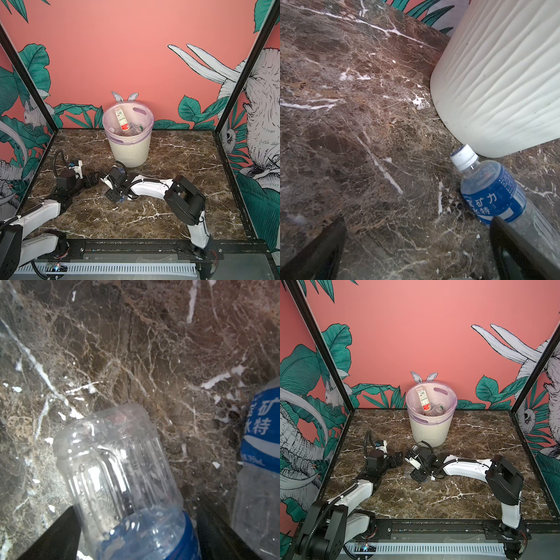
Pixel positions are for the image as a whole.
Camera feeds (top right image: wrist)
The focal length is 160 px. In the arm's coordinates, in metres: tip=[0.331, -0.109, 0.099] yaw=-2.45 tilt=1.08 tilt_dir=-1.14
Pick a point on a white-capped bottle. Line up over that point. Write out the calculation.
White-capped bottle: at (490, 191)
Spot straight below the gripper: (377, 231)
Offset right in the picture: about 0.110 m
Offset up in the picture: about 0.035 m
Picture right, in the arm's axes = (cos(yaw), sin(yaw)) = (cos(-2.45), sin(-2.45)) = (-0.770, -0.638)
Picture up, in the arm's axes = (-sin(yaw), cos(yaw)) = (0.638, -0.770)
Move = offset right * picture right + offset up * picture up = 0.110 * (-0.770, -0.638) + 0.035 * (0.638, -0.770) = (-0.062, -0.097) m
New position = tip + move = (0.331, -0.109) + (-0.062, -0.097) = (0.269, -0.206) m
Length of the move = sqrt((-0.062)^2 + (-0.097)^2) = 0.115 m
Already lined up (within 0.02 m)? 0.115 >= 0.02, so no
